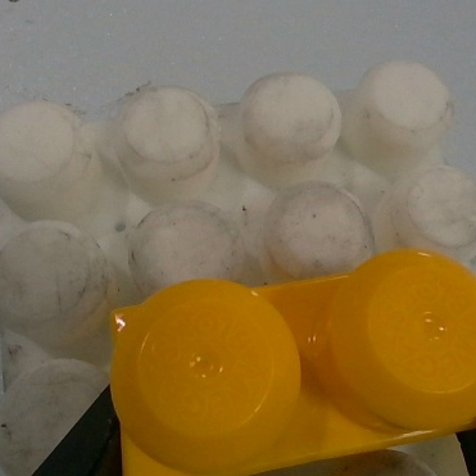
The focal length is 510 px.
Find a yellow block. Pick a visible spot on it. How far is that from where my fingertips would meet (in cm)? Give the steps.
Where the fingertips would meet: pixel (283, 364), depth ≈ 10.2 cm
Yellow block: pixel (236, 380), depth ≈ 6.9 cm
Forward = object depth - fingertip depth = 6.9 - 10.2 = -3.3 cm
Right of the fingertips ≈ -0.9 cm
Down from the fingertips ≈ -0.5 cm
Total distance = √(forward² + right² + down²) = √((-3.3)² + (-0.9)² + (-0.5)²) = 3.5 cm
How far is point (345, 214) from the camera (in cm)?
10.7
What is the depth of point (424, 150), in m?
0.121
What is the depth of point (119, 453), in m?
0.085
